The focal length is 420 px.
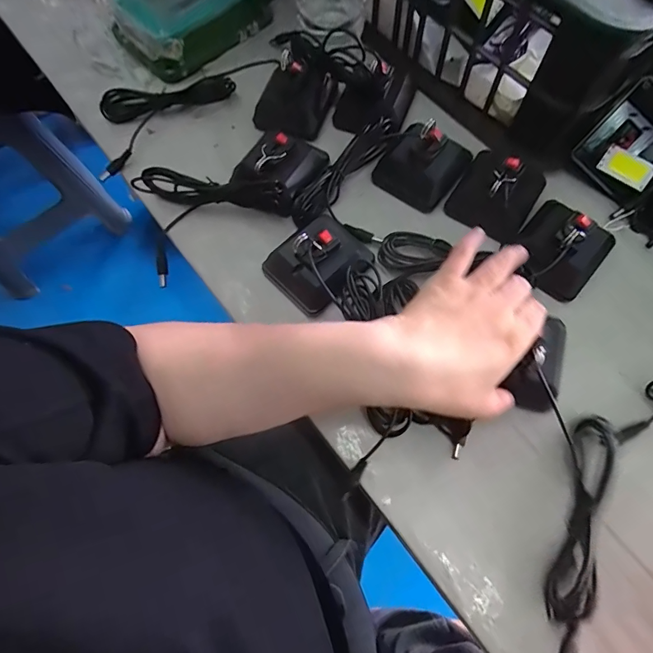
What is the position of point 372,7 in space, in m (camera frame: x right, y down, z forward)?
(0.048, -0.336, 0.444)

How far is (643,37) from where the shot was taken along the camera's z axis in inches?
11.46

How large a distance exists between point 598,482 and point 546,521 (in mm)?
45

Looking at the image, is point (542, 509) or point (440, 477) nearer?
point (542, 509)

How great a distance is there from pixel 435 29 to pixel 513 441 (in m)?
0.39

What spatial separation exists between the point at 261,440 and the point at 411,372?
0.807 feet

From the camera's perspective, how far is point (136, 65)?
0.48 m

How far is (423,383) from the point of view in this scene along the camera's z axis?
0.24 metres

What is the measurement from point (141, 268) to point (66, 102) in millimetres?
818

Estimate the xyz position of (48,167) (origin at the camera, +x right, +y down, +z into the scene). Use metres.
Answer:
(-0.688, -0.394, 1.042)

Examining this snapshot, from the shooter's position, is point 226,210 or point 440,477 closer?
point 440,477

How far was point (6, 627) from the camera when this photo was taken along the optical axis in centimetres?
14.3

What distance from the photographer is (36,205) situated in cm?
118.4

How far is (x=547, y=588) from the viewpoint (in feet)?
0.92

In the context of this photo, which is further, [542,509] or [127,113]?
[127,113]

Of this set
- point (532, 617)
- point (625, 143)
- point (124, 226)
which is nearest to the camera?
point (532, 617)

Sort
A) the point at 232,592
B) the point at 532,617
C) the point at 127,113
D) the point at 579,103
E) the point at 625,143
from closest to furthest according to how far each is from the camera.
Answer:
the point at 232,592
the point at 532,617
the point at 579,103
the point at 625,143
the point at 127,113

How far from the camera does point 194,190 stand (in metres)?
0.39

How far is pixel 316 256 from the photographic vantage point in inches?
13.31

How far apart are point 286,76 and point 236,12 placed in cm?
13.3

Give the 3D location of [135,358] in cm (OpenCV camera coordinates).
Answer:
(-12.7, 2.1, 28.1)

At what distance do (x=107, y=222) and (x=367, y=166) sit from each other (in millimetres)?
1085

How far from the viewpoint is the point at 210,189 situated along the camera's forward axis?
382 millimetres
